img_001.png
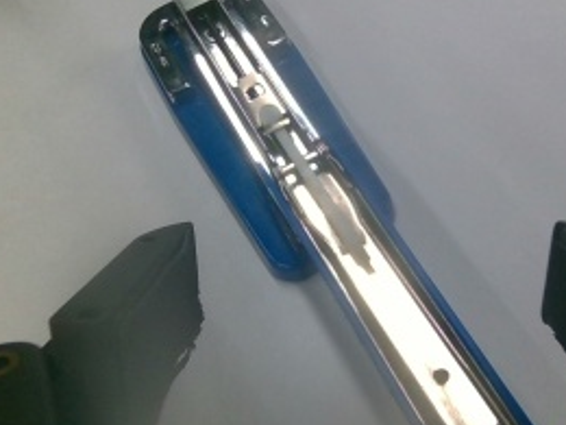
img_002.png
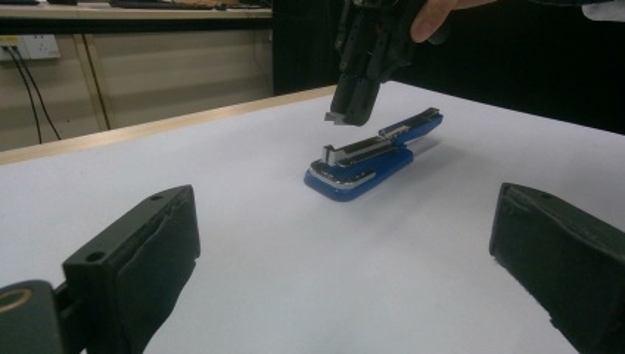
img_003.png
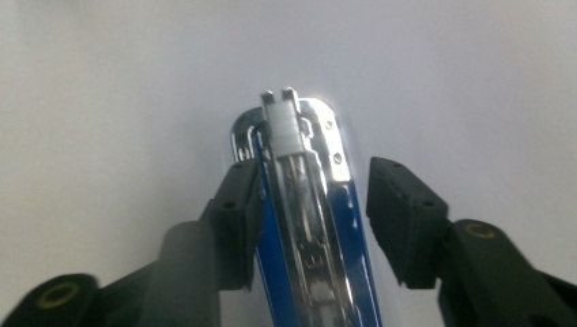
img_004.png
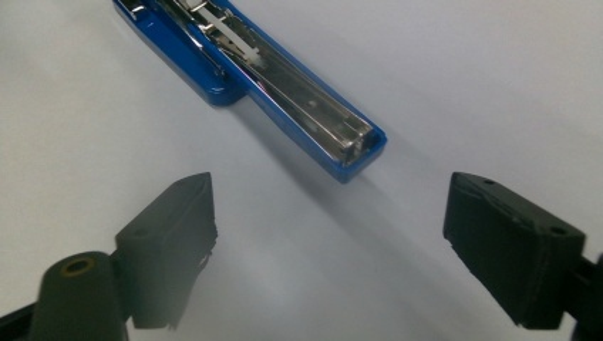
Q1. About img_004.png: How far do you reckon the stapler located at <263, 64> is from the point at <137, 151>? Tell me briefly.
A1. It's about 8.2 centimeters.

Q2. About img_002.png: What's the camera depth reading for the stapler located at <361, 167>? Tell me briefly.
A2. Estimated at 31.2 centimeters.

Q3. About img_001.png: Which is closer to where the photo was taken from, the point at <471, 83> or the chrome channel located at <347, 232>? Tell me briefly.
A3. The closer one is the chrome channel located at <347, 232>.

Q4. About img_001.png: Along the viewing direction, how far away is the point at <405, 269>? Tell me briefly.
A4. Approximately 12.7 centimeters.

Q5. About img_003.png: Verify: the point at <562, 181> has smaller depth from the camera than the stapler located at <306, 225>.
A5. no

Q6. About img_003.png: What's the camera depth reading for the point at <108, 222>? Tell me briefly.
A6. Depth: 16.0 centimeters.

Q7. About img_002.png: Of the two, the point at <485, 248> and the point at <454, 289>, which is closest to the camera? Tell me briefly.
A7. It looks like the point at <454, 289> is nearer.

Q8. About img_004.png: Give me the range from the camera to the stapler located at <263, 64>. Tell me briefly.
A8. Depth: 13.8 centimeters.

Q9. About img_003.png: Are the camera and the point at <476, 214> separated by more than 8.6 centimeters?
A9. yes

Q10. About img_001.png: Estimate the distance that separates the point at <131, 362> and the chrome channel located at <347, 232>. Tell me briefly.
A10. Roughly 7.7 centimeters.

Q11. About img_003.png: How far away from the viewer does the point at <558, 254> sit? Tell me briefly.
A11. Close to 14.5 centimeters.

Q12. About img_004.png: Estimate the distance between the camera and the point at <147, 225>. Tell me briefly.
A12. Approximately 6.8 centimeters.

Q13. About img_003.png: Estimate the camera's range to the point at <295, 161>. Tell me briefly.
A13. 12.7 centimeters or so.

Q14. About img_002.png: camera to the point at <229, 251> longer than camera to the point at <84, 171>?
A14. no

